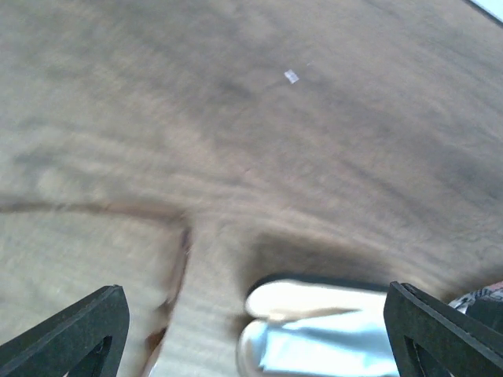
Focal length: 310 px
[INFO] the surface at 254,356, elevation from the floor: 2.5 centimetres
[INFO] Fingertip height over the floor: 18.0 centimetres
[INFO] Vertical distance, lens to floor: 27.5 centimetres
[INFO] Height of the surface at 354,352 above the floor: 2.7 centimetres
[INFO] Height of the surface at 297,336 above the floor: 2.0 centimetres
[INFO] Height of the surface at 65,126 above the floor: 0.0 centimetres
